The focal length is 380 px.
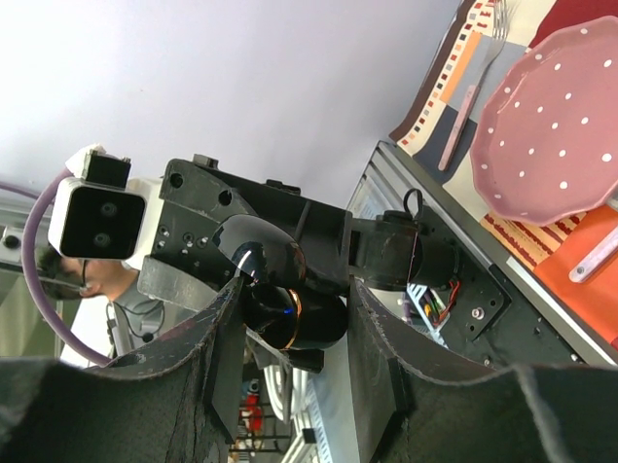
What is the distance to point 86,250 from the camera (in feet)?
0.684

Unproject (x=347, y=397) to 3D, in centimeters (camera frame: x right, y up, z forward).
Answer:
(6.7, -28.6, 65.3)

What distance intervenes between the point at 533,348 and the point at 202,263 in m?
0.336

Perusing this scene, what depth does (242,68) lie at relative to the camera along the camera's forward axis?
59.1cm

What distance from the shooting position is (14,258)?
0.621 meters

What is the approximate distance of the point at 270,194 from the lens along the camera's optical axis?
20.0cm

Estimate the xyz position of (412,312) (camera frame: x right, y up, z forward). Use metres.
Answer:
(0.148, -0.116, 0.545)

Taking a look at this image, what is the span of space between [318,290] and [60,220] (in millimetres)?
152

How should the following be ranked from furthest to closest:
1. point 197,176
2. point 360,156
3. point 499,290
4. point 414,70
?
point 360,156 → point 414,70 → point 499,290 → point 197,176

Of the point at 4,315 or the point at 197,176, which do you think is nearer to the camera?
the point at 197,176

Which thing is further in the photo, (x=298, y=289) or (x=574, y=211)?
(x=574, y=211)

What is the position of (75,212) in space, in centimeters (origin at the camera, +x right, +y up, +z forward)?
(-12.4, 1.0, 20.0)

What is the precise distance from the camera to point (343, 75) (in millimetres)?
623

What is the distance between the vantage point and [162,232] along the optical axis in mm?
207

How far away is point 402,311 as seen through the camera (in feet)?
1.814

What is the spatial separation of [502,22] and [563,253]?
12.13 inches

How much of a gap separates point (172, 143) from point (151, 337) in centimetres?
39.7

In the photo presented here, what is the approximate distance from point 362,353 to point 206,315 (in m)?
0.042

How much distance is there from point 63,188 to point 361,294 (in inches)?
6.85

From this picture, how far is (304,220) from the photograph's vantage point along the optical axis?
0.637ft

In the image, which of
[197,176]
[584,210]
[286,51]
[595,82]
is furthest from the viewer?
[286,51]

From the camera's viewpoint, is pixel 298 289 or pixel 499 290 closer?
pixel 298 289

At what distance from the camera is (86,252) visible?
209 mm
